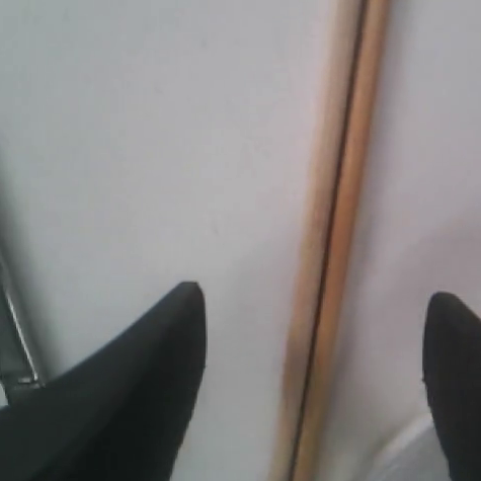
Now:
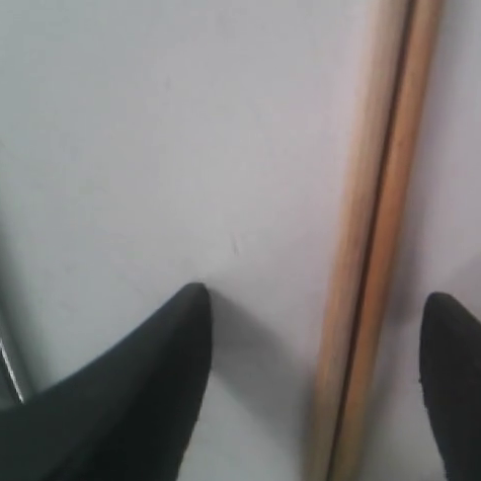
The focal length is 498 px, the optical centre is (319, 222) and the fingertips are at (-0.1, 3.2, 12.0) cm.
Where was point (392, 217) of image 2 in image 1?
[350, 203]
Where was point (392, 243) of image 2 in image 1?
[350, 225]
